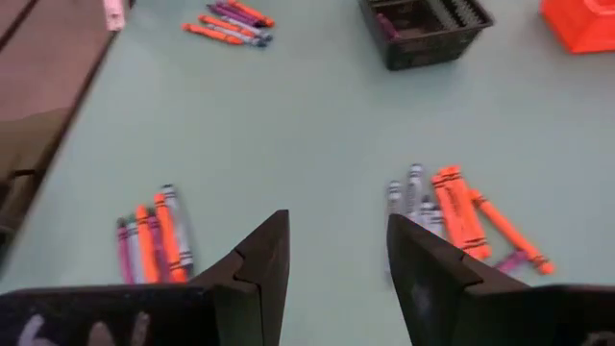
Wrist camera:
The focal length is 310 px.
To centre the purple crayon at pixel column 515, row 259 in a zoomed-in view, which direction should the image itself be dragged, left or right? left
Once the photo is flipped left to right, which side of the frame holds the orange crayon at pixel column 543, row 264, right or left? left
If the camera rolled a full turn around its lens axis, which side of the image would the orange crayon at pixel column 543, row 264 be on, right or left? right
